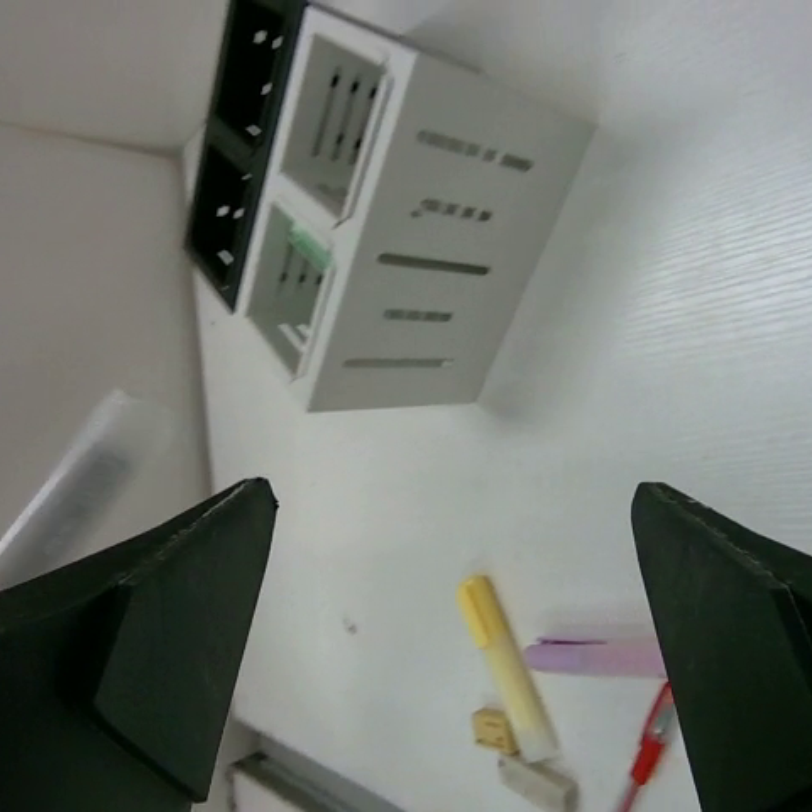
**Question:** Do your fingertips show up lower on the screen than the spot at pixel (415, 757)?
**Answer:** no

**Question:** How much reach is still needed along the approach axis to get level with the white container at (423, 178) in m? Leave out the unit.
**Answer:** 0.211

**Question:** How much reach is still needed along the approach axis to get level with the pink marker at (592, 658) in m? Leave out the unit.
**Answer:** 0.056

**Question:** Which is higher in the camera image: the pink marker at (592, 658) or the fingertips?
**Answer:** the fingertips

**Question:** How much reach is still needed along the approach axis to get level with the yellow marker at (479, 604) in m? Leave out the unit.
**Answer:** 0.103

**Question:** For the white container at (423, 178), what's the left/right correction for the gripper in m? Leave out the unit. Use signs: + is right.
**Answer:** -0.014

